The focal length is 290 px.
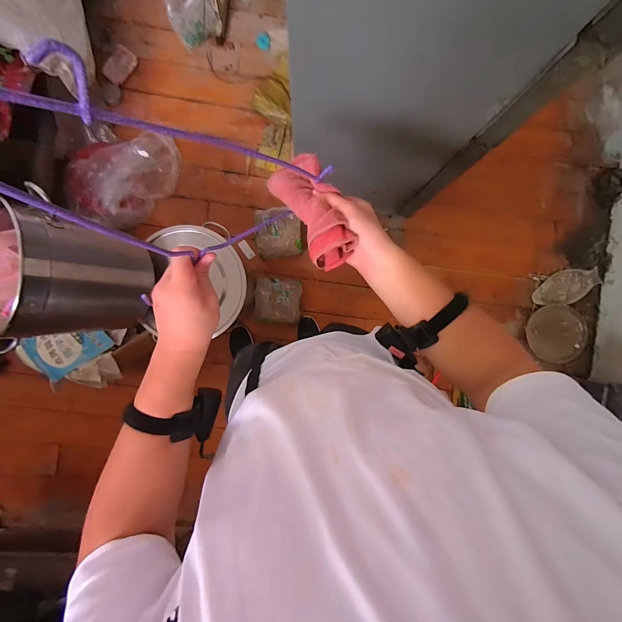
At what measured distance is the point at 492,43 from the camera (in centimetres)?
66.1

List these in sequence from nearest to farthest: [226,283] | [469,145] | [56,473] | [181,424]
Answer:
[181,424], [469,145], [226,283], [56,473]

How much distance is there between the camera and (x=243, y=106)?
1431mm

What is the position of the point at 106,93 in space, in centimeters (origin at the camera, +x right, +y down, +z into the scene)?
(-92.3, -98.1, 132.3)

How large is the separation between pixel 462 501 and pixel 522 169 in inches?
71.15

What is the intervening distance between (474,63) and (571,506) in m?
0.921

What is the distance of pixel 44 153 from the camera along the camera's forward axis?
1262 millimetres

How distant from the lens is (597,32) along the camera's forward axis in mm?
490

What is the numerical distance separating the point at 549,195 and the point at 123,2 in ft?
7.434

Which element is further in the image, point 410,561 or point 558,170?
point 558,170

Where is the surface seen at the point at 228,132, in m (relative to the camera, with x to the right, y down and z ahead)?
(-0.406, -0.873, 1.437)

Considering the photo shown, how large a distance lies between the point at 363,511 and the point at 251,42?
75.06 inches

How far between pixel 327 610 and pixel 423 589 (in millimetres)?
56

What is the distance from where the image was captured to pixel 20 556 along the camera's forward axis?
4.089 feet

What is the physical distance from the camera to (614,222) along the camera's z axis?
1.472m

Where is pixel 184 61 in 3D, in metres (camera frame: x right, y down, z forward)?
(-0.603, -1.190, 1.399)

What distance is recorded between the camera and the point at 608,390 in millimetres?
1118

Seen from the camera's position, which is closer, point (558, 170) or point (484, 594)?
point (484, 594)

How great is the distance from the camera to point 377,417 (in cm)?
28.1

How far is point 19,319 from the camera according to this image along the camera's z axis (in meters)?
0.653

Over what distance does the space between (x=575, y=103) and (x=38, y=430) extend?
3068 millimetres

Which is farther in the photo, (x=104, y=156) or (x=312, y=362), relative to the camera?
(x=104, y=156)

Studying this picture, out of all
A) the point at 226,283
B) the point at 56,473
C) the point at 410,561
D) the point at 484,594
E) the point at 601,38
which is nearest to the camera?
the point at 484,594
